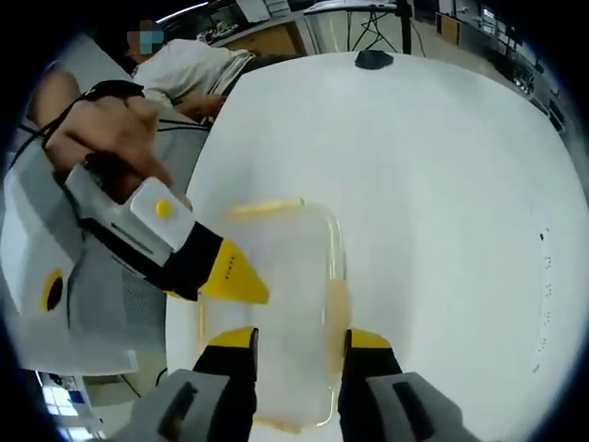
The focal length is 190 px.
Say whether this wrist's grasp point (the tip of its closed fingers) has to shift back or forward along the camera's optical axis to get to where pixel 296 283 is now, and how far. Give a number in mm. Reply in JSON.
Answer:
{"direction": "forward", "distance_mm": 69}

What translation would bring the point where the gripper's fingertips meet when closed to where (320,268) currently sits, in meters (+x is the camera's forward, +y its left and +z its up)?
(0.066, -0.014, 0.021)

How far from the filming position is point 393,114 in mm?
221

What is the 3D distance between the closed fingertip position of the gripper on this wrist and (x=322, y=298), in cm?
6.0

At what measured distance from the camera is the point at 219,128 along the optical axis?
12.76 inches

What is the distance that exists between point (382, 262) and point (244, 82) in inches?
20.29

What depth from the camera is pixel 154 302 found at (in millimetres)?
263

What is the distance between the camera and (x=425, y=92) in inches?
8.52

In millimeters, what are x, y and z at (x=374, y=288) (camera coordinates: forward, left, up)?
(173, -76, -52)

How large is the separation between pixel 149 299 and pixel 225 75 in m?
0.851

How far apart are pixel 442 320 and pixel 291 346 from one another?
0.525 feet

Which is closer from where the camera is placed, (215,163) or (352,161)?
(352,161)

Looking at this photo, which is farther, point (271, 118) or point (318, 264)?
point (271, 118)

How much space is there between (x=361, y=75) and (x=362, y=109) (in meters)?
0.127

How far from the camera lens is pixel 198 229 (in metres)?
0.076

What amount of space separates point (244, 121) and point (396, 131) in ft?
0.855

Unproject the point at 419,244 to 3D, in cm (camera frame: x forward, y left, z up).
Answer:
(17.0, -12.6, -1.0)

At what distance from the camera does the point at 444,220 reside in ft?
0.546

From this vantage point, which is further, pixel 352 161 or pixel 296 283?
pixel 352 161

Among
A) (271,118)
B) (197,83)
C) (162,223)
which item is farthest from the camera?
(197,83)

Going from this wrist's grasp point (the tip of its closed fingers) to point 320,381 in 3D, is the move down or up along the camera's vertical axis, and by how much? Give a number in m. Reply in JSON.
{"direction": "down", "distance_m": 0.097}

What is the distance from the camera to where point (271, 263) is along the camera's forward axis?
0.692 feet

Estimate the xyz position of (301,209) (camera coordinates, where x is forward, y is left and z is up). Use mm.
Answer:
(219, -6, 29)

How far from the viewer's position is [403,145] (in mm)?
204

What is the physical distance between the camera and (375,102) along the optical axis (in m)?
0.236

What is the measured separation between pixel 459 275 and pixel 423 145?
168 millimetres

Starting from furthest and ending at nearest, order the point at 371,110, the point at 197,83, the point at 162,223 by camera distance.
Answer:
the point at 197,83, the point at 371,110, the point at 162,223
